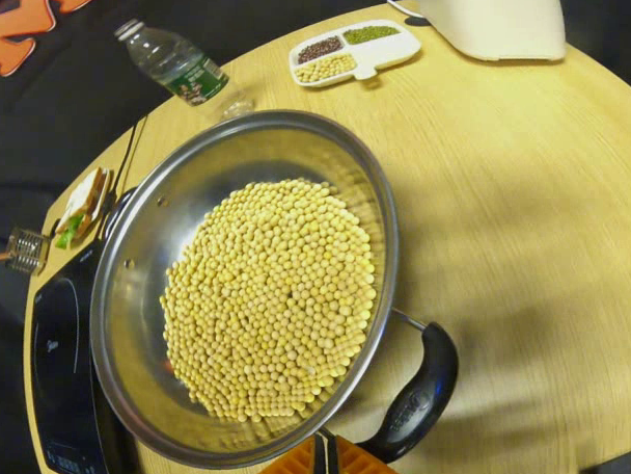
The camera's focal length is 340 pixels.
Operator: Is the glossy black induction cooktop at (57, 373) or is the matt wood-grain table at (569, 258) the farther one from the camera?
Robot: the glossy black induction cooktop
Operator: Work out how far the point at (286, 320) is from the camera's viewpoint.
Robot: about 0.217 meters
Operator: what depth is the pot at (143, 333) at
Robot: about 0.269 meters
Operator: Is the point at (446, 199) out past 0.6 meters from the camera? Reply YES or NO.
Robot: NO
Operator: Is it the point at (87, 200) or the point at (208, 465) that's closer to the camera?
Robot: the point at (208, 465)
Operator: Depth reading at the point at (136, 198)?
Robot: about 0.285 meters
